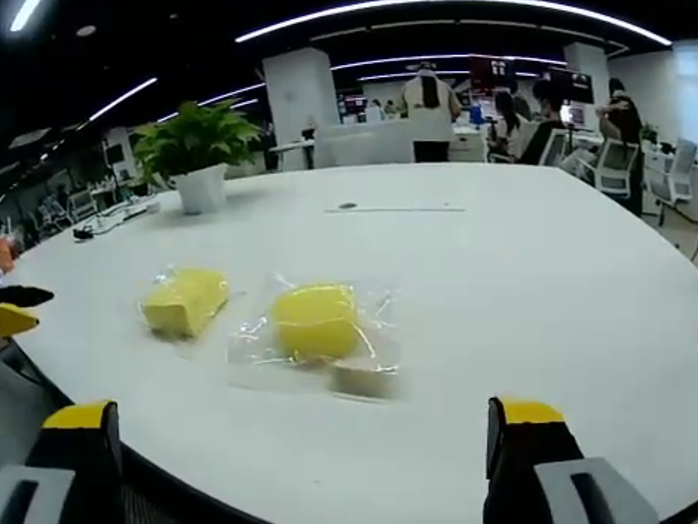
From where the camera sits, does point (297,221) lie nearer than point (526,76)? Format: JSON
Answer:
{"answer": true}
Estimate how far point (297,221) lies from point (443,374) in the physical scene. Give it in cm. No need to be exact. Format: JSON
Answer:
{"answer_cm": 46}
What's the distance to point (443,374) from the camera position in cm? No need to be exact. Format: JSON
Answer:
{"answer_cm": 23}
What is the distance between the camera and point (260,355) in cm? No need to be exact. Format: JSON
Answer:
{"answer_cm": 27}
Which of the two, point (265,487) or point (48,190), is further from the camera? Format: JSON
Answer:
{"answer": "point (48,190)"}
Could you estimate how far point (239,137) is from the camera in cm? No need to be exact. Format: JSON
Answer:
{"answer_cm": 80}
